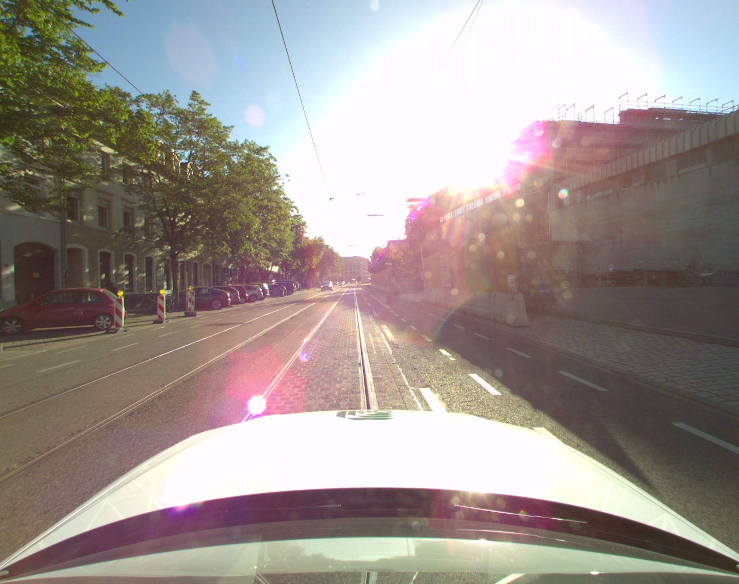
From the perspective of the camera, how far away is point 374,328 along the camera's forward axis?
34.6ft

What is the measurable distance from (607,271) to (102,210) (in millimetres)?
41253

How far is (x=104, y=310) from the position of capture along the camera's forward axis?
1218 centimetres

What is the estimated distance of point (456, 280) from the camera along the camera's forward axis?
16713 millimetres

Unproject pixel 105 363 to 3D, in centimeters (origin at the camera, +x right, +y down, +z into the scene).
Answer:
(-542, 143, 691)

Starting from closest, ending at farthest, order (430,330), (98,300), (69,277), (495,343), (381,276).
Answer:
(495,343) < (430,330) < (98,300) < (69,277) < (381,276)

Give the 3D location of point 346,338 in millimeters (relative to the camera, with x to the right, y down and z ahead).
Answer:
(-630, 1189, 8946)

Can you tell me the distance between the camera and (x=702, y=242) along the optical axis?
25689 mm

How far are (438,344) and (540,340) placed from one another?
2434 mm

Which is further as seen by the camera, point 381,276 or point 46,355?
point 381,276

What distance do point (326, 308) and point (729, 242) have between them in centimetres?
2786

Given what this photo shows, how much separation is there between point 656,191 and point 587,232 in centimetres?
726

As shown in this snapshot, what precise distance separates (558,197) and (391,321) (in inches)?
1396

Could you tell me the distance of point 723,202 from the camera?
2425cm

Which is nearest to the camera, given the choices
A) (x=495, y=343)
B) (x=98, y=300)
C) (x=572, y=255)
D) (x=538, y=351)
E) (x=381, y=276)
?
(x=538, y=351)

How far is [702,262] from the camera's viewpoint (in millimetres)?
25750

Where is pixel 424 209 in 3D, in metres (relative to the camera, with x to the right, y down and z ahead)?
(12.59, -18.92, 79.33)

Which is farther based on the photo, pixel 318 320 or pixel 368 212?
pixel 368 212

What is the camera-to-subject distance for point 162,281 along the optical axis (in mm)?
26110

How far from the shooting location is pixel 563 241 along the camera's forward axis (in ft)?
120

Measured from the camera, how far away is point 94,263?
19.1 m

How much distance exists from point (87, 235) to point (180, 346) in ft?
50.9

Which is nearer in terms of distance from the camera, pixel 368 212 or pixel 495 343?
pixel 495 343
